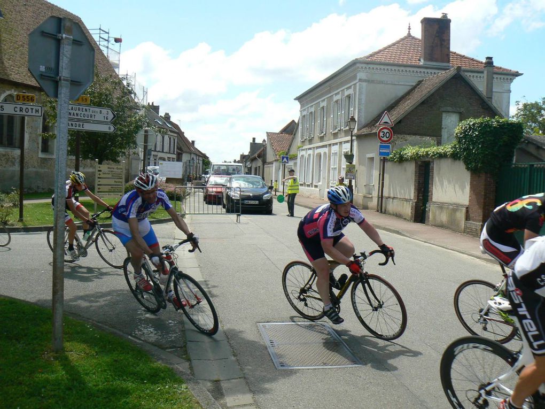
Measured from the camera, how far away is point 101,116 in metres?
7.38

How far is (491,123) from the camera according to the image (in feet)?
49.2

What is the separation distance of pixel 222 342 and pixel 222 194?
18.4m

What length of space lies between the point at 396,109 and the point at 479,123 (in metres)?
14.5

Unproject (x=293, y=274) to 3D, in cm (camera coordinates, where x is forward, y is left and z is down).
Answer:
(660, -26, 86)

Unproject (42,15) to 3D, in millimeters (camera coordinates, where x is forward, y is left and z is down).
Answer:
(33906, 14687, -12043)

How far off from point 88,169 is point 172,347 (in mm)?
30840

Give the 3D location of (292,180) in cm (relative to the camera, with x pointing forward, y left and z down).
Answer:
(2109, -77, -96)

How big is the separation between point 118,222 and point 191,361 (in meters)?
2.38

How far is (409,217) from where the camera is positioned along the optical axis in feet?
67.7

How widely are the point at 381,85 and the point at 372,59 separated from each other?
1669 mm

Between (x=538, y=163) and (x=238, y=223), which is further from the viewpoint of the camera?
(x=238, y=223)

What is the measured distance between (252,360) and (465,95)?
26695 millimetres

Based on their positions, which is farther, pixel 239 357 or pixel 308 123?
pixel 308 123

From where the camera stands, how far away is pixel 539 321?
3.00 m

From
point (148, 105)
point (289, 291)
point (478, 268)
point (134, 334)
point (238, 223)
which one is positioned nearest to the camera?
point (134, 334)

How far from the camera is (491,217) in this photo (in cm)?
541

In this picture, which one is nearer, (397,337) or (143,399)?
(143,399)

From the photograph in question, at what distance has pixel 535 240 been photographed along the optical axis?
324 cm

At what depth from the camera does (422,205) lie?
20.1 metres

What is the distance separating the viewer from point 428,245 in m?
14.2

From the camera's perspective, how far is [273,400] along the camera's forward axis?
4.03m

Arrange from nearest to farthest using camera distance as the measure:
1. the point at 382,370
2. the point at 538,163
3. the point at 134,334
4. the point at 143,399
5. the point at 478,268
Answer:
the point at 143,399
the point at 382,370
the point at 134,334
the point at 478,268
the point at 538,163
